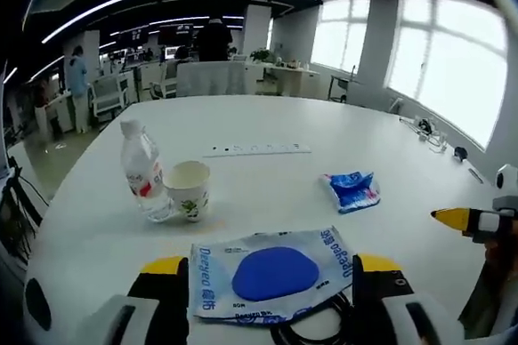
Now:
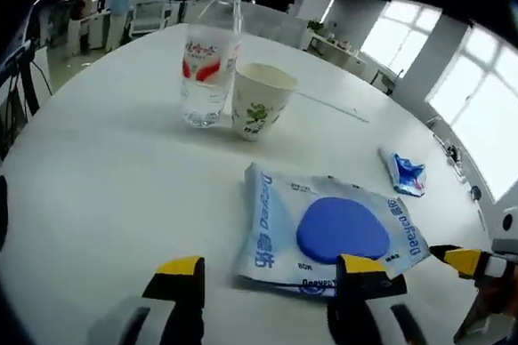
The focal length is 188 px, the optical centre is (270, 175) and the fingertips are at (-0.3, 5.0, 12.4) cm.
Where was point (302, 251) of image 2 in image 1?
[237, 295]
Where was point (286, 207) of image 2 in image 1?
[223, 267]
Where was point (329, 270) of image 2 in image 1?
[258, 305]
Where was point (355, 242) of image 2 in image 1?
[283, 280]
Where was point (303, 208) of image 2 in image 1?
[236, 264]
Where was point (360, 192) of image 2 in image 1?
[287, 237]
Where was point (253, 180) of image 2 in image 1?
[194, 257]
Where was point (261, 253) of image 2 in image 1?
[206, 301]
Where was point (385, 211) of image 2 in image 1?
[316, 244]
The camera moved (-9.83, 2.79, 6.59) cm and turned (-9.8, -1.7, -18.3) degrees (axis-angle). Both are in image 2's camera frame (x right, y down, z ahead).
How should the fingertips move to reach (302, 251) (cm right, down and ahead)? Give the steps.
In image 1: (237, 295)
Lens distortion: too large to triangulate
Depth ≈ 14.5 cm
Right of the camera ≈ 2.6 cm
Down from the camera ≈ 6.2 cm
Offset = (right, down, depth) - fingertips = (2.6, 6.2, 14.5) - (-0.3, 5.0, 12.4) = (2.9, 1.2, 2.1) cm
If I closed now, would that point be between the fingertips? no
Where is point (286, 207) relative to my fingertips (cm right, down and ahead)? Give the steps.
In image 1: (223, 267)
Lens distortion: too large to triangulate
Depth ≈ 16.6 cm
Right of the camera = (x - centre x) · depth / focal length = (286 - 270) · 16.6 / 188 = 1.4 cm
Down from the camera = (y - centre y) · depth / focal length = (207 - 175) · 16.6 / 188 = 2.8 cm
Offset = (right, down, depth) - fingertips = (1.4, 2.8, 16.6) - (-0.3, 5.0, 12.4) = (1.7, -2.2, 4.2) cm
If I closed now, would that point be between the fingertips? no
